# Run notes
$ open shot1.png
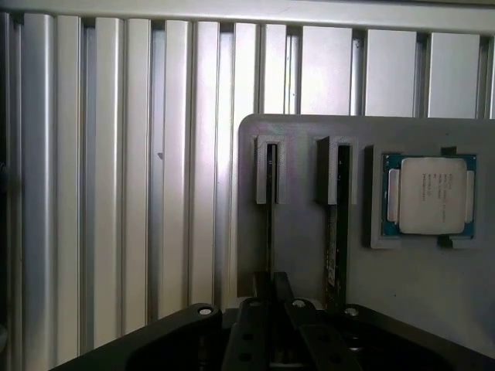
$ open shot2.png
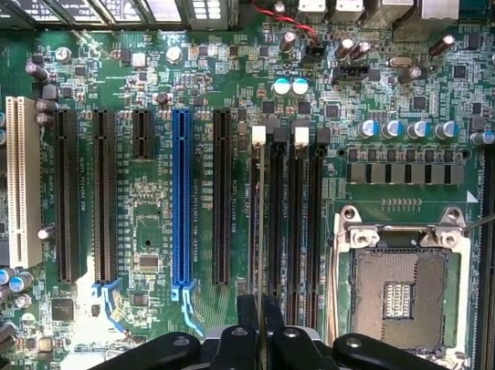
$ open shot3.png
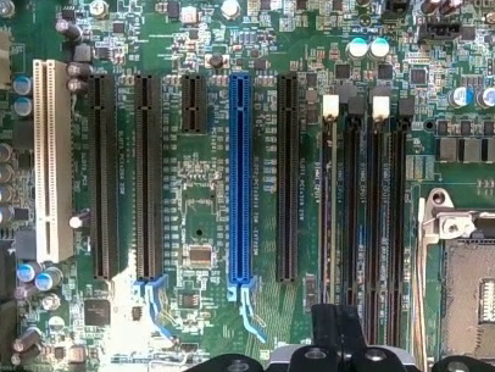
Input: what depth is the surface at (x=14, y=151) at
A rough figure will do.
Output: approximately 23 centimeters
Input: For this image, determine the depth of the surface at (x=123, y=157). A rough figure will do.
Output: approximately 22 centimeters
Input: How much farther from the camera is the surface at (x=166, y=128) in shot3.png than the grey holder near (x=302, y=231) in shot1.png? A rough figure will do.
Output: 4 centimeters
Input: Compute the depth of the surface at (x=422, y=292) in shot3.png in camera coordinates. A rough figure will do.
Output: approximately 20 centimeters
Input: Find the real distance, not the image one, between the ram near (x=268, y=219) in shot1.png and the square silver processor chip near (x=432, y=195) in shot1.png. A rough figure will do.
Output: approximately 9 centimeters
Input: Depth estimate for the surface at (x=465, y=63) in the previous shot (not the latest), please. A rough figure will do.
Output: approximately 19 centimeters
